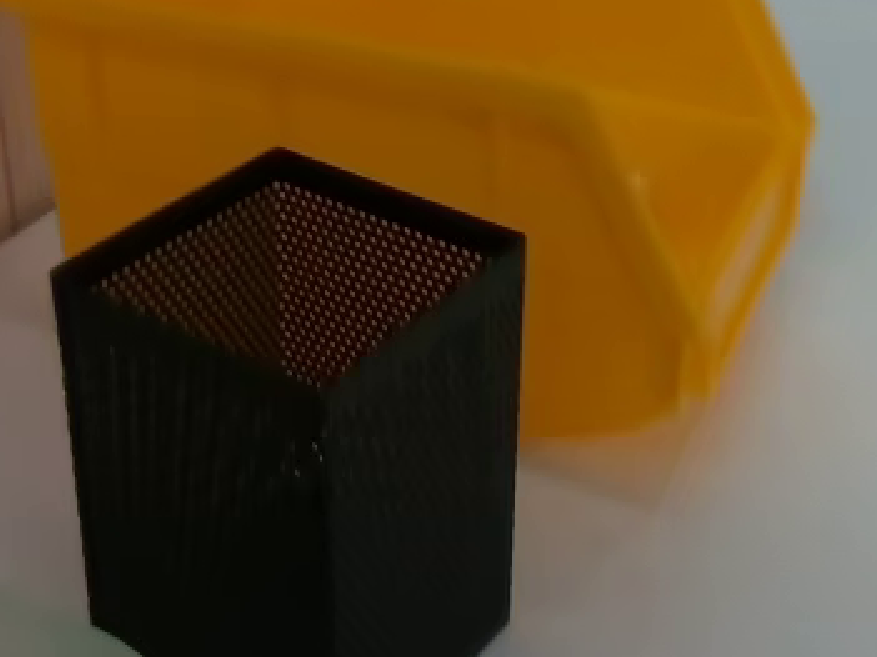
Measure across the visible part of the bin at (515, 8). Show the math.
Physical size ≈ 23.5 cm
Edges: (36, 94), (794, 207)
Size in the image = √((794 - 36)² + (207 - 94)²) = 766 px
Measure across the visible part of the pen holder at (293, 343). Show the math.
Physical size ≈ 9.6 cm
Edges: (73, 453), (515, 453)
Size in the image = 515 - 73 = 442 px
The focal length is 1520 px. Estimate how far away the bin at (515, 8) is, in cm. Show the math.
Depth = focal length × physical size / size in the image = 1520 × 23.5 / 766 = 46.6 cm
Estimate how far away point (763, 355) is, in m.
0.479
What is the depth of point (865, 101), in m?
0.653
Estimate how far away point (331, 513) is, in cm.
28.6
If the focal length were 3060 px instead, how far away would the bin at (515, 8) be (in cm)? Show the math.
Depth = focal length × physical size / size in the image = 3060 × 23.5 / 766 = 93.9 cm
